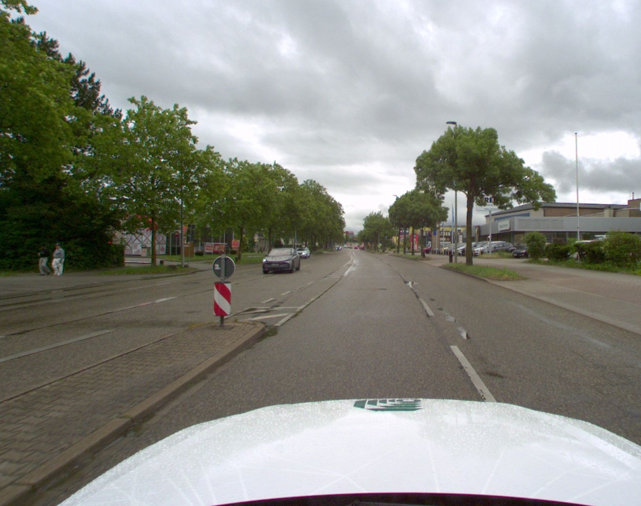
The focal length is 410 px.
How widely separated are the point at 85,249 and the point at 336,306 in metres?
24.5

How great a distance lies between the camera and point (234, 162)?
4297 centimetres

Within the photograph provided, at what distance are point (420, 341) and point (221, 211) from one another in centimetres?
3592

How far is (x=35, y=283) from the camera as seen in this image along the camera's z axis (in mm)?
22004

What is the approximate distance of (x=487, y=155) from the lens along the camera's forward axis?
20.8m

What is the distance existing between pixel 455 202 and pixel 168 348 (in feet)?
83.3

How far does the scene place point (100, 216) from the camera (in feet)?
94.7

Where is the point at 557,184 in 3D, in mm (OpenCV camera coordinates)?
(12584, -3577, 19926)

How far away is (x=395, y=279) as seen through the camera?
19.5 meters

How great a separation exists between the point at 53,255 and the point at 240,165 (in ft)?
69.2

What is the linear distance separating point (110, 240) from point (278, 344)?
97.0 ft

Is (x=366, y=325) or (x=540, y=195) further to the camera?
(x=540, y=195)

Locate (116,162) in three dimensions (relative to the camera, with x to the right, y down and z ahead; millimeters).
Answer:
(-11549, -5199, 25900)

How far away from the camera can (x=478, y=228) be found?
196 feet

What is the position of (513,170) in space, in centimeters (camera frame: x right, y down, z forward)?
(1032, -431, 2037)

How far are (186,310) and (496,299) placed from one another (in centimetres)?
853

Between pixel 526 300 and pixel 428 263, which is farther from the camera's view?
pixel 428 263

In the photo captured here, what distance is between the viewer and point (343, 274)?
2365 centimetres

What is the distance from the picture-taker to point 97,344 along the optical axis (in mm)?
7671

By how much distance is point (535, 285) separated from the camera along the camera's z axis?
13772 millimetres

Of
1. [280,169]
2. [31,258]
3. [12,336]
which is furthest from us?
[280,169]

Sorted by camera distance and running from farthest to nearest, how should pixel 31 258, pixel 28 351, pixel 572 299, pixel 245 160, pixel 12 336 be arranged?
pixel 245 160 > pixel 31 258 > pixel 572 299 > pixel 12 336 > pixel 28 351
